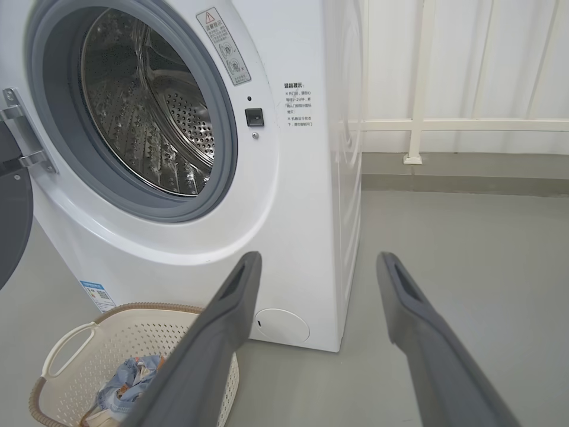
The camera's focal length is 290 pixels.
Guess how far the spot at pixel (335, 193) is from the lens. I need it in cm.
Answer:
37.7 centimeters
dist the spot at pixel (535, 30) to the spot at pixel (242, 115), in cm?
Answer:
100.5 centimeters
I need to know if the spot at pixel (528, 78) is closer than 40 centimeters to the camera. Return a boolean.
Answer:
false
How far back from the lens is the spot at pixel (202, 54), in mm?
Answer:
333 millimeters
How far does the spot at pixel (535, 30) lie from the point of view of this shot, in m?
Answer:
0.791 meters
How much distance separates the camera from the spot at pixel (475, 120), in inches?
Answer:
37.9 inches
